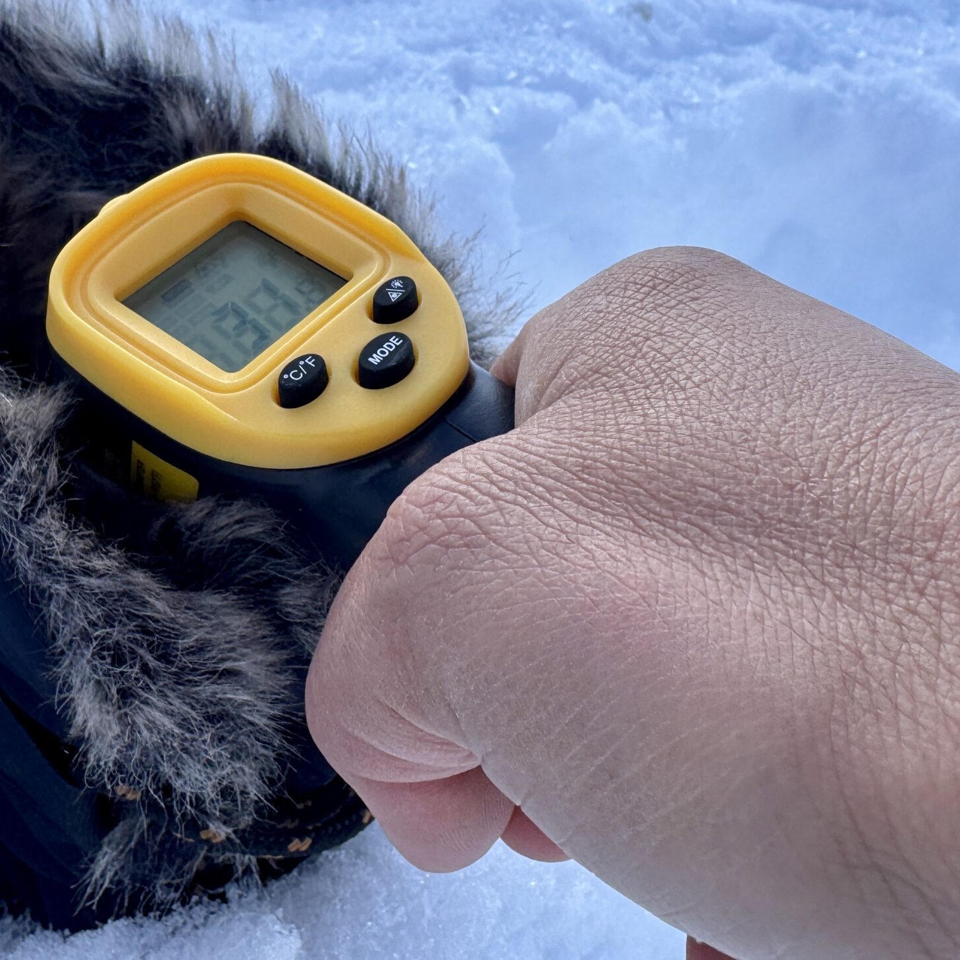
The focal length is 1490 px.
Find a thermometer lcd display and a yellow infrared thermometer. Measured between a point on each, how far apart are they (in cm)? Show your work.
Thermometer lcd display: at (235, 295), depth ≈ 20.8 cm
Yellow infrared thermometer: at (266, 346), depth ≈ 20.2 cm
Difference in the image plane ≈ 0.9 cm
Depth difference = 20.8 - 20.2 = 0.6 cm
Total distance = sqrt(difference in the image plane^2 + depth difference^2) = sqrt(0.9^2 + 0.6^2) = 1.1 cm
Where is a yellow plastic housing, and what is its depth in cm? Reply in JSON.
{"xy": [253, 389], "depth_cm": 19.4}
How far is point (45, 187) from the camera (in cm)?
23.5
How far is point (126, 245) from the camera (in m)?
0.208
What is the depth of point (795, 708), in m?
0.136
